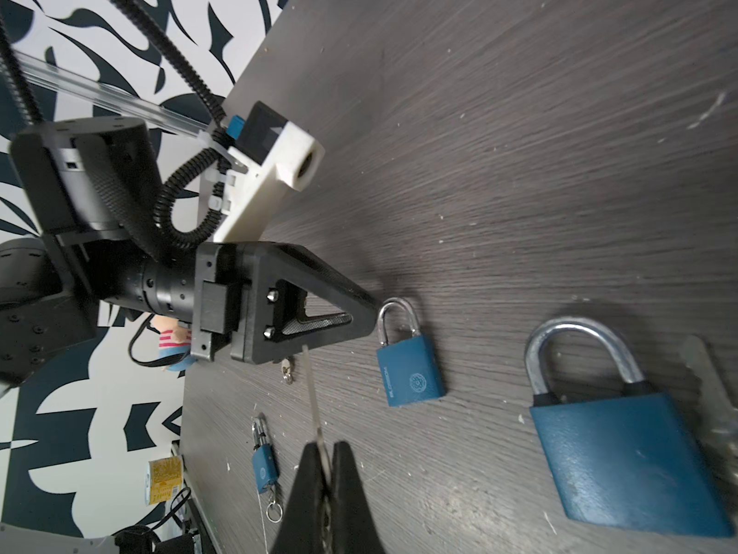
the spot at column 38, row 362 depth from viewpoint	17 cm
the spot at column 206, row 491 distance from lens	47 cm
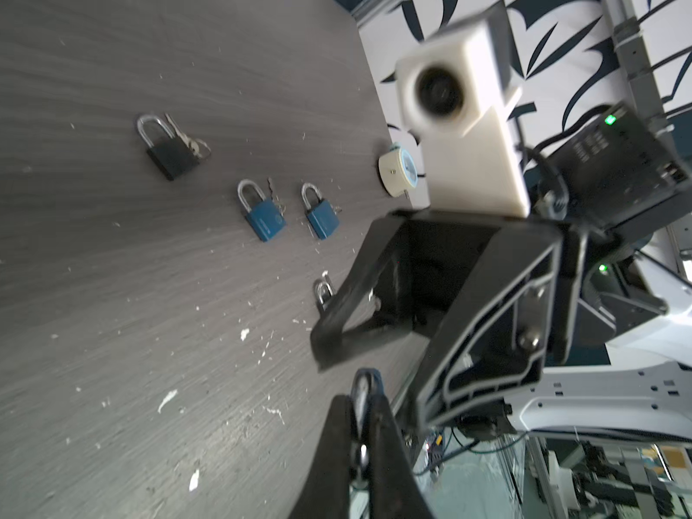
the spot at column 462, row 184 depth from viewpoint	14 cm
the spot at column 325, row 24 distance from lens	55 cm
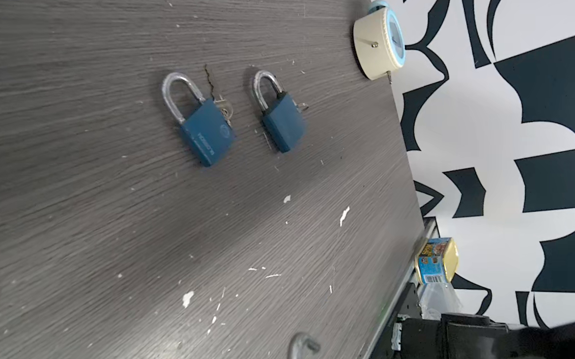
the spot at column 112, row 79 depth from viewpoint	21 cm
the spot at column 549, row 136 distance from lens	55 cm
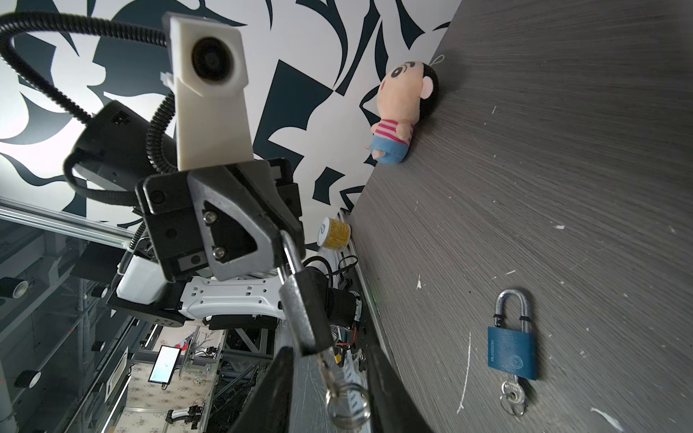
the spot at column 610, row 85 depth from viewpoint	22 cm
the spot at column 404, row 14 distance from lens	52 cm
